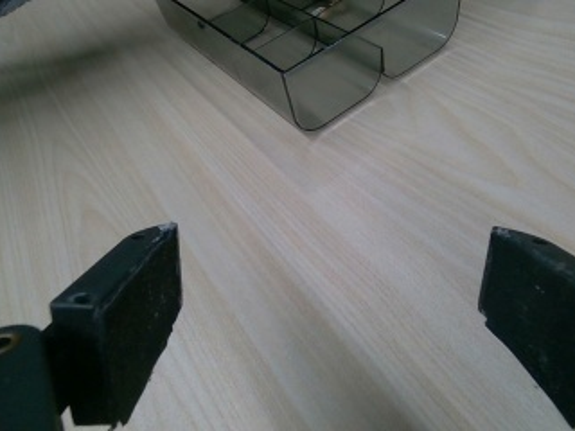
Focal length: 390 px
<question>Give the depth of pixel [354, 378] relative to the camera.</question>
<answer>The camera is 0.140 metres from pixel [354, 378].</answer>
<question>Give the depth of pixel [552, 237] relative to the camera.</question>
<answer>The camera is 0.154 metres from pixel [552, 237].</answer>
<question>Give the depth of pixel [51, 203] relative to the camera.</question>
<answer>The camera is 0.233 metres from pixel [51, 203].</answer>
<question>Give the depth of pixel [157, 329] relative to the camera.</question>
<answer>The camera is 0.086 metres from pixel [157, 329].</answer>
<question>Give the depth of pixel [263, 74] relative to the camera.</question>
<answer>The camera is 0.202 metres from pixel [263, 74].</answer>
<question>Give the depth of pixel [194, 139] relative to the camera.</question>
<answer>The camera is 0.238 metres from pixel [194, 139].</answer>
